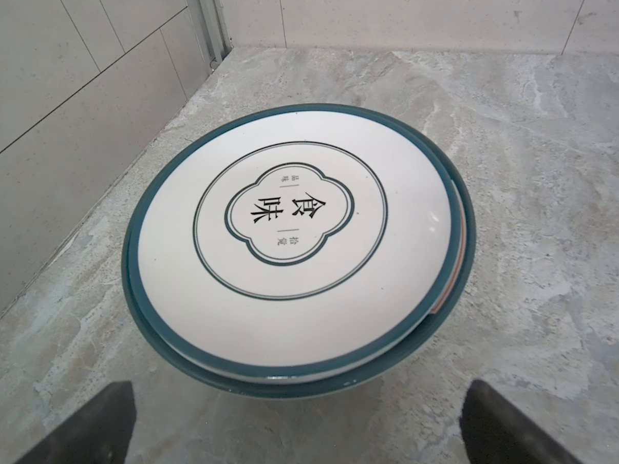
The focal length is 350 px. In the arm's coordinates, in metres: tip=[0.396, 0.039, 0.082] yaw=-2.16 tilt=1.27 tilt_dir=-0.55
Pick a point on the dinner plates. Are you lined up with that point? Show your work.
Dinner plates: at (294, 242)
Where the gripper would land if it went straight down: (324, 443)
Offset right in the image: about -0.011 m
Offset up in the image: about 0.079 m
Image right, in the arm's axes = (cos(yaw), sin(yaw)) = (cos(-2.16), sin(-2.16)) = (-0.556, -0.831)
Image up, in the arm's axes = (-sin(yaw), cos(yaw)) = (0.831, -0.556)
Move = offset right * image right + offset up * image up = -0.011 * (-0.556, -0.831) + 0.079 * (0.831, -0.556) = (0.072, -0.035) m
New position = tip + move = (0.396, 0.039) + (0.072, -0.035) = (0.468, 0.004) m
Distance to move = sqrt(0.072^2 + (-0.035)^2) = 0.080 m
Lined up (within 0.02 m)? 0.080 >= 0.02, so no
